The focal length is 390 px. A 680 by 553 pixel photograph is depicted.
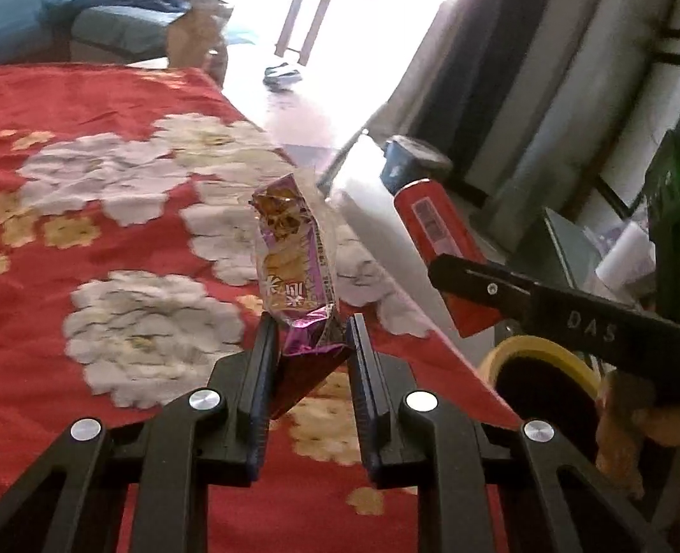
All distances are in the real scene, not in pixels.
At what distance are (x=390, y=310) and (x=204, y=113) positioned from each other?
355 mm

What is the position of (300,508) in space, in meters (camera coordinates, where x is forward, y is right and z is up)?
(0.174, -0.018, -0.119)

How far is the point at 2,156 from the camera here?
0.815 ft

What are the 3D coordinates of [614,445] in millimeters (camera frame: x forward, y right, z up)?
(146, 136, -88)

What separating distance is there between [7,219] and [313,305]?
0.254 m

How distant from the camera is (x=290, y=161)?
0.423 meters

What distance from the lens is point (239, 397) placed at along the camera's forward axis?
0.081 metres

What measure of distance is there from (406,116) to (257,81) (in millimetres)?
1031

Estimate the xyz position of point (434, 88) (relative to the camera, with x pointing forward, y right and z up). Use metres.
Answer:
(1.802, 0.502, 0.943)

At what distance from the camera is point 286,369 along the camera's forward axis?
0.106 meters

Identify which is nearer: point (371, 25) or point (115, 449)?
point (115, 449)

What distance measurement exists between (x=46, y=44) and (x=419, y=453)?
86.40 inches

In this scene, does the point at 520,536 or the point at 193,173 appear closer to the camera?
the point at 520,536

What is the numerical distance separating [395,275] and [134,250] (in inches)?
47.04

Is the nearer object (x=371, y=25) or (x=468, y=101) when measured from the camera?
(x=468, y=101)

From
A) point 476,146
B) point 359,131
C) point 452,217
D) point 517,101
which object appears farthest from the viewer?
point 476,146

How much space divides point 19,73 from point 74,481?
617 mm

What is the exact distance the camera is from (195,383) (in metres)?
0.205

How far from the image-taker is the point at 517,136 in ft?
5.941

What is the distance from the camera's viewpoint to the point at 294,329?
10.9 cm

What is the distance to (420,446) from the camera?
72mm

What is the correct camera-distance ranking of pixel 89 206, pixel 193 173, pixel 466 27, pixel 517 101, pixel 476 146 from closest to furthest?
pixel 89 206
pixel 193 173
pixel 466 27
pixel 517 101
pixel 476 146

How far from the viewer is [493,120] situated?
6.118ft
